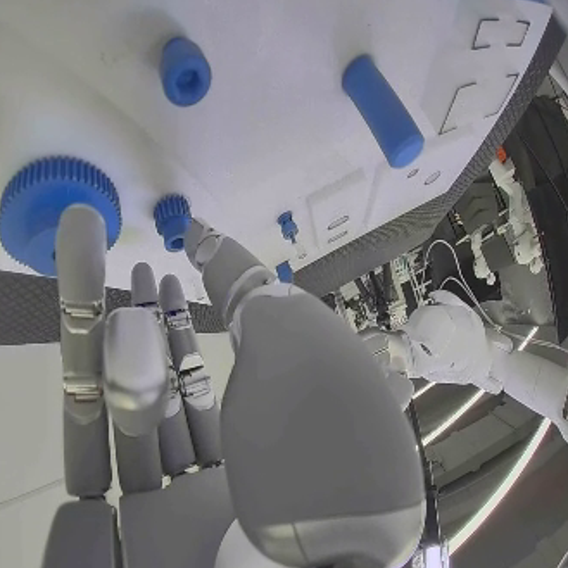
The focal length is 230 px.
Roughly how far is the point at (254, 223) from the point at (232, 161) in the actual scene?
=> 0.074 meters.
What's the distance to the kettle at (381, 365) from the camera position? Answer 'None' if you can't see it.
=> None
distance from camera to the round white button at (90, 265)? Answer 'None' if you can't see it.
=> None
